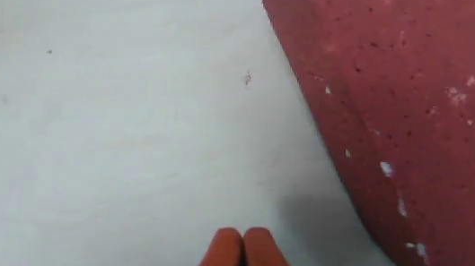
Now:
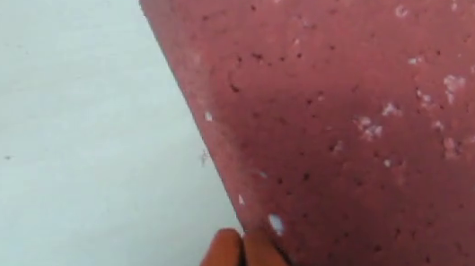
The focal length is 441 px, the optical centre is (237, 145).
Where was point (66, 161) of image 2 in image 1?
[110, 63]
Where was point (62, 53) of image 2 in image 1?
out of view
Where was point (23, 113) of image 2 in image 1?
[69, 7]
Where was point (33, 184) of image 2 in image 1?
[75, 82]
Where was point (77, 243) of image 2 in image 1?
[116, 147]
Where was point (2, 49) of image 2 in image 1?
out of view
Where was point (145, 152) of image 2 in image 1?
[191, 65]
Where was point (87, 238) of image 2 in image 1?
[126, 144]
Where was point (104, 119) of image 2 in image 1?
[151, 25]
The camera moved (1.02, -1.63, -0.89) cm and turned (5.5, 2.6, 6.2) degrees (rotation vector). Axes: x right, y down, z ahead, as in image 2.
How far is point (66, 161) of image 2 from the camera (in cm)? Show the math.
Same point in image 1: (110, 63)
Lens distortion: small
With the camera's turn undone = (110, 63) rotated by (-5.5, -2.6, -6.2) degrees = (84, 120)
Shift in y = 120 - 161 = -41 px
Pixels from centre = 120 - 145 = -25 px
Depth = (focal length * move down - pixels from centre * move ahead) / shift = (441 * (-1.63) - (-25) * (-0.89)) / (-41) = (-718.83 - 22.25) / (-41) = -741.08 / (-41) = 18.1 cm
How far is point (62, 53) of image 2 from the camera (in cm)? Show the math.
Same point in image 1: out of view, so can't triangulate
Depth by eye ~ 19.8 cm
